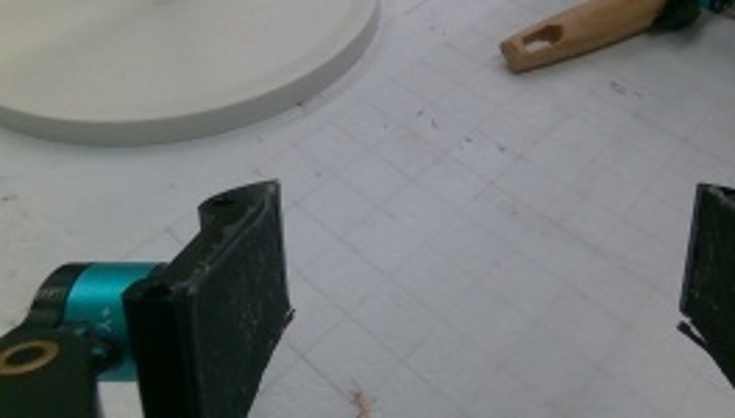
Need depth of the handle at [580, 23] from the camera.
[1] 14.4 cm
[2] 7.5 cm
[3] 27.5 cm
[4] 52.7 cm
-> [3]
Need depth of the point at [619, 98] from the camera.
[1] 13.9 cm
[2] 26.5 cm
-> [2]
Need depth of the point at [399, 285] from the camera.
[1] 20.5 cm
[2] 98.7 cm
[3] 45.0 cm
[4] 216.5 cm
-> [1]
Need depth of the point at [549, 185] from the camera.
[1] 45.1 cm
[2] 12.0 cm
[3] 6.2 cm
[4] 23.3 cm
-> [4]
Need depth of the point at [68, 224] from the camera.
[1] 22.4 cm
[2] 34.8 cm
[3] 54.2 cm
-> [1]
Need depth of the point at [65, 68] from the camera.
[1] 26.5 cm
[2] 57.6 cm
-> [1]
